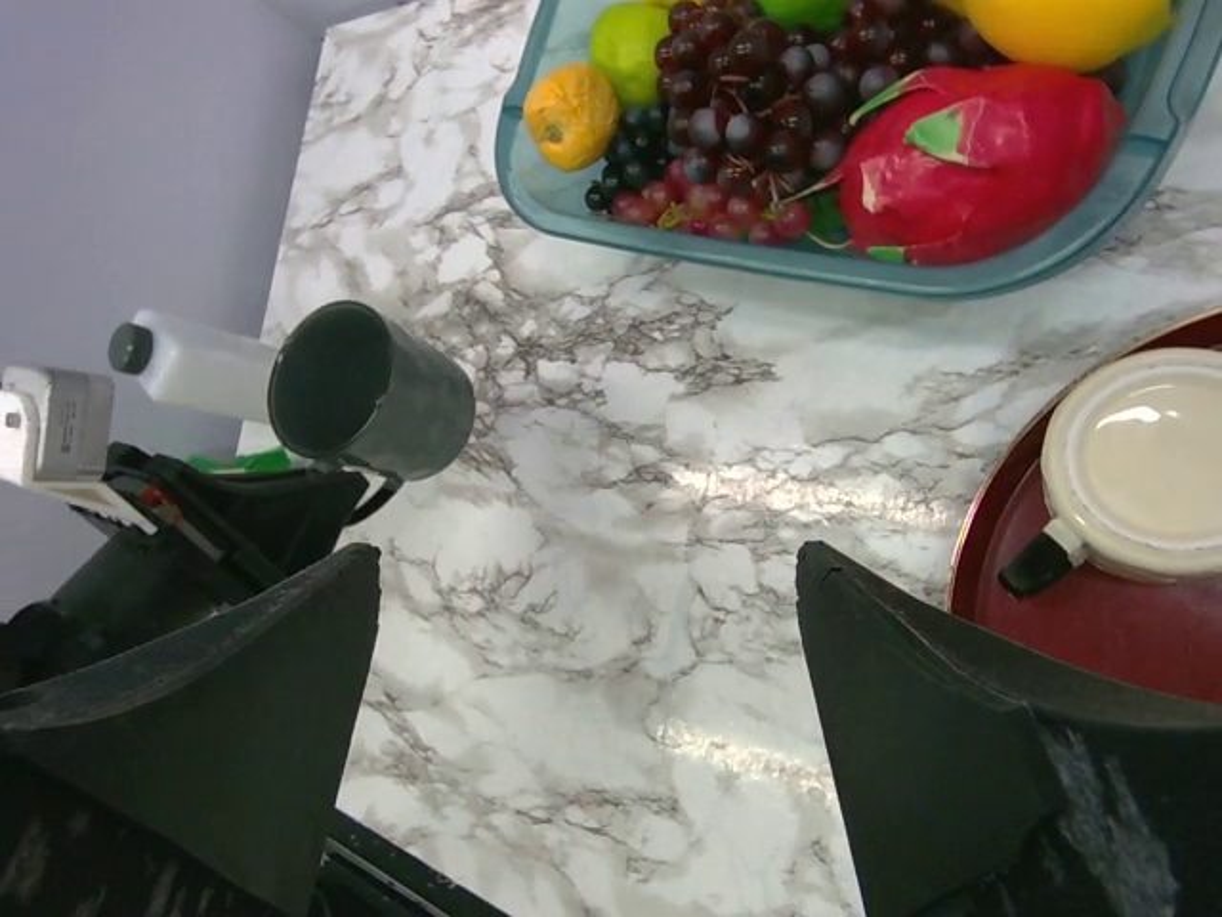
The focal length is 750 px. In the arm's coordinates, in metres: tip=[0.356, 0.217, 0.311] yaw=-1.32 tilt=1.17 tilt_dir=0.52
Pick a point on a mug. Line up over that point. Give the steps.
Mug: at (1131, 459)
Going straight down, the gripper lands at: (904, 601)
Gap right in the image ~ 0.104 m
Gap up in the image ~ 0.046 m
Image right, in the arm's axes = (cos(yaw), sin(yaw)) = (cos(-1.32), sin(-1.32)) = (0.248, -0.969)
Image up, in the arm's axes = (-sin(yaw), cos(yaw)) = (0.969, 0.248)
Move = gap right * image right + gap up * image up = 0.104 * (0.248, -0.969) + 0.046 * (0.969, 0.248) = (0.070, -0.089) m
New position = tip + move = (0.356, 0.217) + (0.070, -0.089) = (0.426, 0.128) m
Distance to move = sqrt(0.070**2 + (-0.089)**2) = 0.113 m
Lined up before the move (within 0.02 m)? 0.113 >= 0.02, so no
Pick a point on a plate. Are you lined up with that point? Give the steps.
Plate: at (1142, 635)
Going straight down, the gripper lands at: (904, 601)
Gap right in the image ~ 0.103 m
Gap up in the image ~ -0.018 m
Image right, in the arm's axes = (cos(yaw), sin(yaw)) = (cos(-1.32), sin(-1.32)) = (0.248, -0.969)
Image up, in the arm's axes = (-sin(yaw), cos(yaw)) = (0.969, 0.248)
Move = gap right * image right + gap up * image up = 0.103 * (0.248, -0.969) + (-0.018) * (0.969, 0.248) = (0.008, -0.104) m
New position = tip + move = (0.356, 0.217) + (0.008, -0.104) = (0.364, 0.113) m
Distance to move = sqrt(0.008**2 + (-0.104)**2) = 0.104 m
Lined up (within 0.02 m)? 0.104 >= 0.02, so no
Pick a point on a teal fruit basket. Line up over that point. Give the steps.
Teal fruit basket: at (1169, 75)
Going straight down, the gripper lands at: (904, 601)
Gap right in the image ~ 0.137 m
Gap up in the image ~ 0.198 m
Image right, in the arm's axes = (cos(yaw), sin(yaw)) = (cos(-1.32), sin(-1.32)) = (0.248, -0.969)
Image up, in the arm's axes = (-sin(yaw), cos(yaw)) = (0.969, 0.248)
Move = gap right * image right + gap up * image up = 0.137 * (0.248, -0.969) + 0.198 * (0.969, 0.248) = (0.226, -0.084) m
New position = tip + move = (0.356, 0.217) + (0.226, -0.084) = (0.582, 0.133) m
Distance to move = sqrt(0.226**2 + (-0.084)**2) = 0.241 m
Lined up before the move (within 0.02 m)? 0.241 >= 0.02, so no
